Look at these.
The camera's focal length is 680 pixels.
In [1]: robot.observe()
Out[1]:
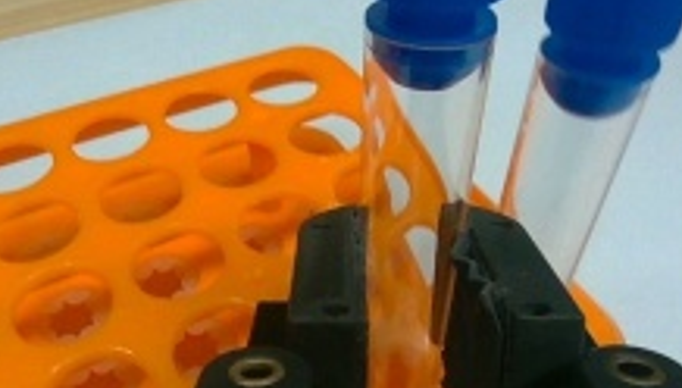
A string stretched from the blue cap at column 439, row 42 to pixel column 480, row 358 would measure 0.037 metres.
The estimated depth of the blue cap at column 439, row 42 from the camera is 0.062 metres.
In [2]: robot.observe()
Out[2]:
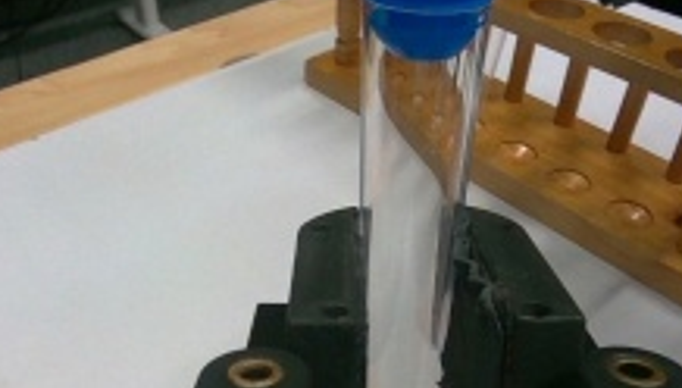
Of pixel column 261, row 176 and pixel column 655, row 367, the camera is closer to pixel column 655, row 367.
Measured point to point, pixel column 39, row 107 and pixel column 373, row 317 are 0.383 metres apart.
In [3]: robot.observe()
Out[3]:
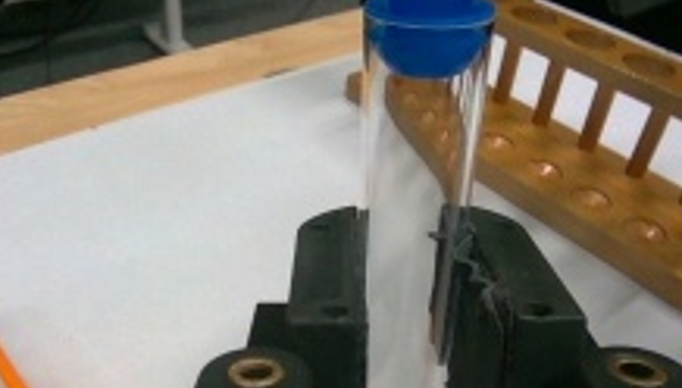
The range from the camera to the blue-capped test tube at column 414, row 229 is 0.077 metres.
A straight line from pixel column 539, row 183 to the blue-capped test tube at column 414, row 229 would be 0.277 metres long.
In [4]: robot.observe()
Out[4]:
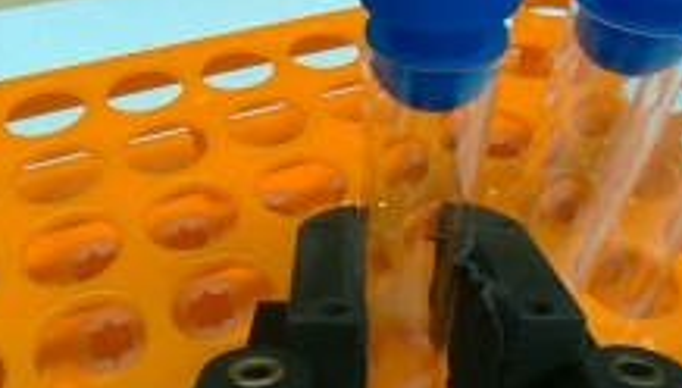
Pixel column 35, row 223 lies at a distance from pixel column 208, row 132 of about 0.040 metres.
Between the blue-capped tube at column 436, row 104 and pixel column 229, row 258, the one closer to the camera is the blue-capped tube at column 436, row 104.
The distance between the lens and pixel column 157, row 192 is 0.136 metres.
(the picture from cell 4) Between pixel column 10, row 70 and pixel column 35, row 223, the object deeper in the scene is pixel column 10, row 70.
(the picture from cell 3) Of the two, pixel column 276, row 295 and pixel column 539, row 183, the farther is pixel column 539, row 183.
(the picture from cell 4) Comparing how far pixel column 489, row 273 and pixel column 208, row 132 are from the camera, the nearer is pixel column 489, row 273.
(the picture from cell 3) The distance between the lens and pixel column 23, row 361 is 0.243 metres.
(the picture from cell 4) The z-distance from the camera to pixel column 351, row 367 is 0.075 metres.
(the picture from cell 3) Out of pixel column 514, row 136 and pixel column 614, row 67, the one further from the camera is pixel column 514, row 136.
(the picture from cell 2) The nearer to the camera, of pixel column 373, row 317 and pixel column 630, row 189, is pixel column 373, row 317.
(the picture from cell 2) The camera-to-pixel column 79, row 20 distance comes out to 1.896 metres.
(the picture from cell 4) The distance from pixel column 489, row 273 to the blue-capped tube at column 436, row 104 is 0.023 metres.
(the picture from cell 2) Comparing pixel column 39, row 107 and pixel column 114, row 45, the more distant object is pixel column 114, row 45.
